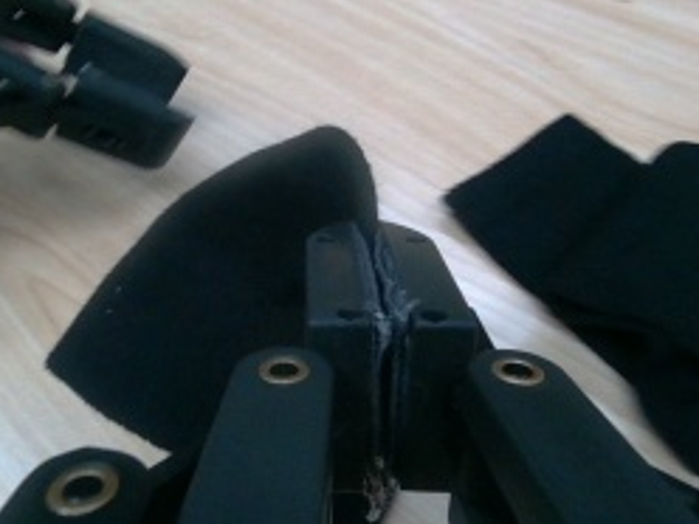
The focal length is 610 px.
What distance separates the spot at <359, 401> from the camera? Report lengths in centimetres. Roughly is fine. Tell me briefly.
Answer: 8cm.
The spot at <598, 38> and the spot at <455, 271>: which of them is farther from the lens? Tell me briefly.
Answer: The spot at <598, 38>, I'd say.
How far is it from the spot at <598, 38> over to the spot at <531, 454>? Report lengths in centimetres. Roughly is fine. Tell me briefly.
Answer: Close to 28cm.
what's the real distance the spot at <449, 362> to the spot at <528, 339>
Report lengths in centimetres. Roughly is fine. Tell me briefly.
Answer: Roughly 13cm.
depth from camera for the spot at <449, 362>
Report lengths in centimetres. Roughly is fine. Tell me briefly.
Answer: Estimated at 8cm.
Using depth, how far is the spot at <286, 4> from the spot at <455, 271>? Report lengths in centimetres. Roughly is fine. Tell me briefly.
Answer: About 18cm, straight-line.
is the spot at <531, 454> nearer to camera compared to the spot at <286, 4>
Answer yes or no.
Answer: Yes
